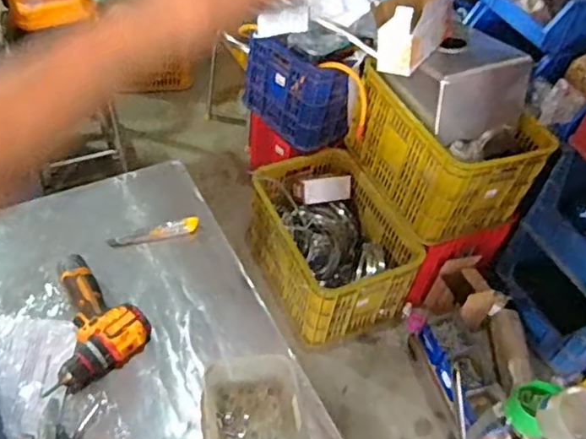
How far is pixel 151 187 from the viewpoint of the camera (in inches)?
46.63

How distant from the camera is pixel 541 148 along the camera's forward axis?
5.471ft

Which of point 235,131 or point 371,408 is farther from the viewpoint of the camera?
point 235,131

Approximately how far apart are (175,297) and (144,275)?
0.074 metres

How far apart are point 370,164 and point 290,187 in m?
0.270

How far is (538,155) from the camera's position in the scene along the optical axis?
1.657 meters

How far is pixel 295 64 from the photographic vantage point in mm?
1748

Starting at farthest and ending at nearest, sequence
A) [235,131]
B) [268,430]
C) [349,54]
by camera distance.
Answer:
[235,131] > [349,54] > [268,430]

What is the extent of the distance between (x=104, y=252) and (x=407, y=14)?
0.899m

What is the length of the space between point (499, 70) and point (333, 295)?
0.746 metres

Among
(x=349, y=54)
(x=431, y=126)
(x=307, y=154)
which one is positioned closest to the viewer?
(x=431, y=126)

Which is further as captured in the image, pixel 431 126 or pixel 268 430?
pixel 431 126

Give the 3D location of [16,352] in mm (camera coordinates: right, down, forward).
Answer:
(-449, 215, 939)

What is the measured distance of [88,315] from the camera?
96.3 centimetres

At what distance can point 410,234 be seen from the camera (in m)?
1.767

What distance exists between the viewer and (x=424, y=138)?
5.356 feet

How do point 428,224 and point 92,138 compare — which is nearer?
point 428,224

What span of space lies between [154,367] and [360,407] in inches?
36.81

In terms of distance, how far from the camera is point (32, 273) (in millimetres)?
1039

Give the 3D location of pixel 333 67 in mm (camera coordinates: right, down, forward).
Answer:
(118, -454, 1771)

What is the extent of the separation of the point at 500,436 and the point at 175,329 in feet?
3.560

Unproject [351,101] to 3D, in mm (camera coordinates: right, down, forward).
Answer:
(182, -370, 1858)

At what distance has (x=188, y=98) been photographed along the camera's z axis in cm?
240.2
